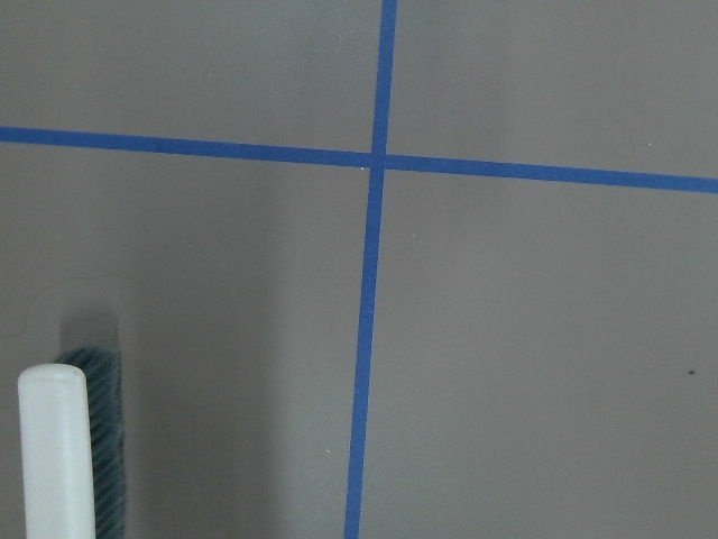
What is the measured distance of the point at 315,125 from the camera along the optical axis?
0.350m

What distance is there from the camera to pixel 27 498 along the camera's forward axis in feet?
0.966

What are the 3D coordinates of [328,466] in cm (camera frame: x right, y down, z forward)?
(-2.2, 13.6, 35.6)

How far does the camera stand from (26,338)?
348 mm

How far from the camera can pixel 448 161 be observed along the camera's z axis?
0.353m

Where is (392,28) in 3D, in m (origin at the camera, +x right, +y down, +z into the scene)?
(0.021, -0.161, 0.350)

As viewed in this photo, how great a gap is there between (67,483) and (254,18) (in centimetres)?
30.9

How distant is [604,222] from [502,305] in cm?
9.1

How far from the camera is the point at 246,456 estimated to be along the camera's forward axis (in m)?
0.354

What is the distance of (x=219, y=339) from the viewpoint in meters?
0.352

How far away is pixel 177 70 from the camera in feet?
1.135

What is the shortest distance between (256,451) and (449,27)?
0.317 meters

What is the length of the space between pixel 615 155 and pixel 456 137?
0.111m

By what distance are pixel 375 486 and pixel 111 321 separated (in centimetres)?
21.2

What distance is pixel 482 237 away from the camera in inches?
14.02

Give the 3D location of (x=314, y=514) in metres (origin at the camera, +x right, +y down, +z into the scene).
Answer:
(-0.031, 0.170, 0.357)

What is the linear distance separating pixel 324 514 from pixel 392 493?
49mm

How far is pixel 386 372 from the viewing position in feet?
1.169
